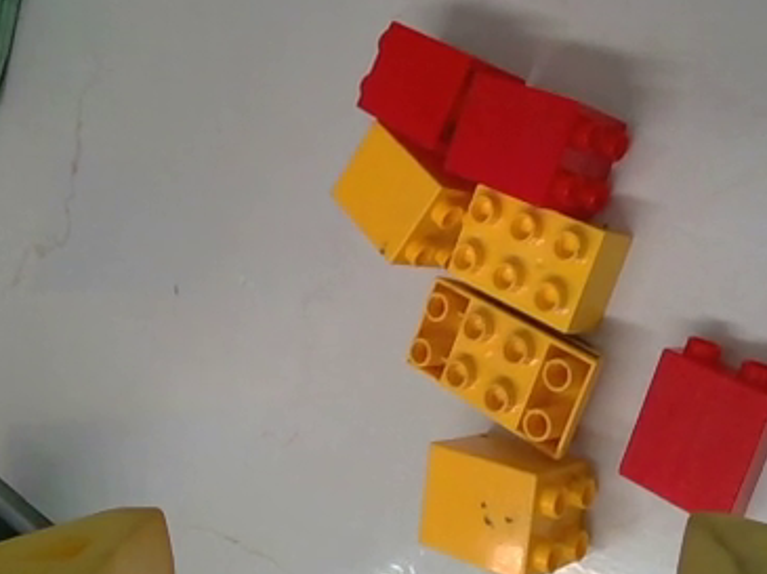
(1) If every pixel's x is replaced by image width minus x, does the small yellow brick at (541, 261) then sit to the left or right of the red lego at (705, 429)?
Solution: right
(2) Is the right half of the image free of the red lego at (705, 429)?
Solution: no
